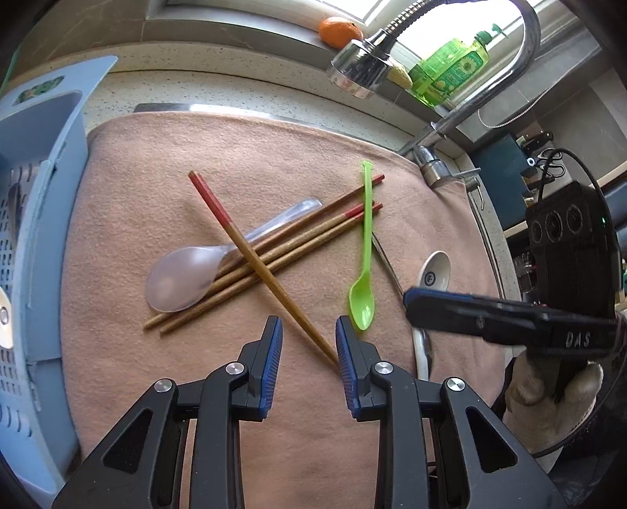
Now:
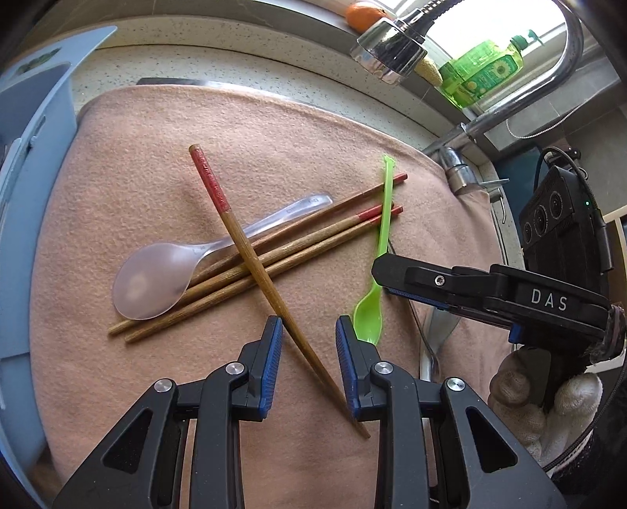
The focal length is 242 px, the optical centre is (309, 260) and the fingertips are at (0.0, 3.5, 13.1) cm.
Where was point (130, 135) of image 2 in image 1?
[144, 158]
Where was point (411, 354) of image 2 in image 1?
[403, 328]
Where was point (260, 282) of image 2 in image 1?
[264, 278]
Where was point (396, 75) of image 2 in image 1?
[367, 91]
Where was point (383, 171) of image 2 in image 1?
[362, 174]
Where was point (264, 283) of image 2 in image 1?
[268, 278]
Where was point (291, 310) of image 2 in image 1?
[297, 296]
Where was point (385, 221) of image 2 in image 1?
[368, 216]
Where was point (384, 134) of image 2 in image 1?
[361, 141]
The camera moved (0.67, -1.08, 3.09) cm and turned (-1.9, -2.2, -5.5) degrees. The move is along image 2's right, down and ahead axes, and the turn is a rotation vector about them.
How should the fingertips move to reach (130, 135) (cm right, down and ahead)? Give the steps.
In image 1: (144, 158)
Lens distortion: too large to triangulate
Depth by eye ≈ 11.2 cm
Right of the camera ≈ -12.0 cm
Down from the camera ≈ -8.4 cm
From the fingertips = (right, down, depth) - fingertips = (-12.0, -8.4, 11.2) - (0.0, 3.5, 13.1) = (-12.0, -11.9, -1.9) cm
Between the fingers? no
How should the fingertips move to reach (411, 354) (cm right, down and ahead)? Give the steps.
In image 1: (403, 328)
Lens distortion: too large to triangulate
Depth by eye ≈ 16.9 cm
Right of the camera ≈ 8.1 cm
Down from the camera ≈ 7.5 cm
From the fingertips = (right, down, depth) - fingertips = (8.1, 7.5, 16.9) - (0.0, 3.5, 13.1) = (8.1, 4.0, 3.8) cm
Between the fingers? no
